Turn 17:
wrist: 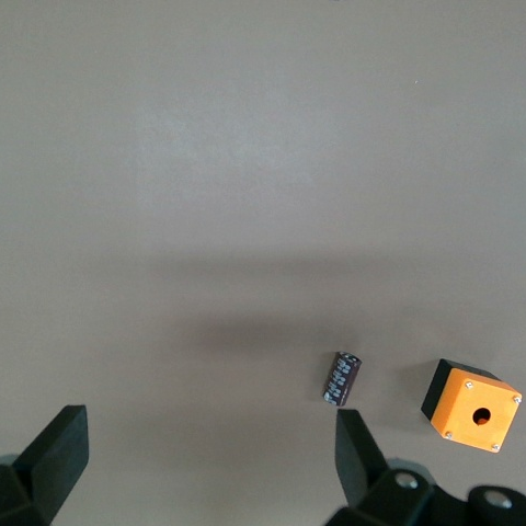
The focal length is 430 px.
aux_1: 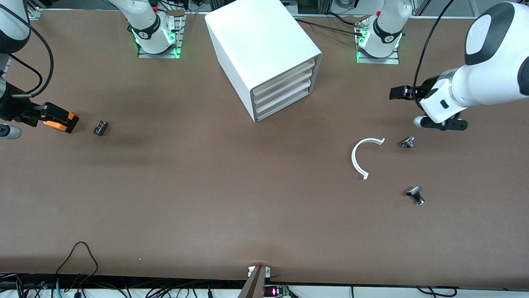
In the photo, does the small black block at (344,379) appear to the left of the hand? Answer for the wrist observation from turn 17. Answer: no
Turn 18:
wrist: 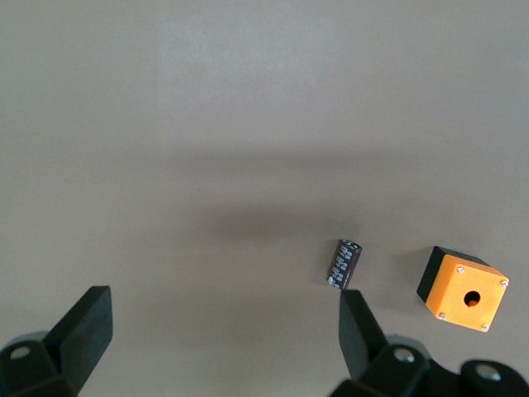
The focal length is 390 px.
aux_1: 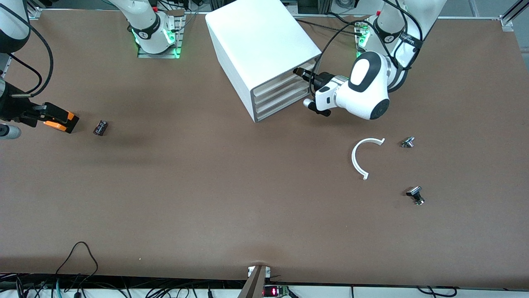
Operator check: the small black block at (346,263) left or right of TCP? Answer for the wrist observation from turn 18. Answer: right
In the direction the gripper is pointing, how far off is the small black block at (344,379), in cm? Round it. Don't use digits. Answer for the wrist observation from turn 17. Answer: thirty-four centimetres
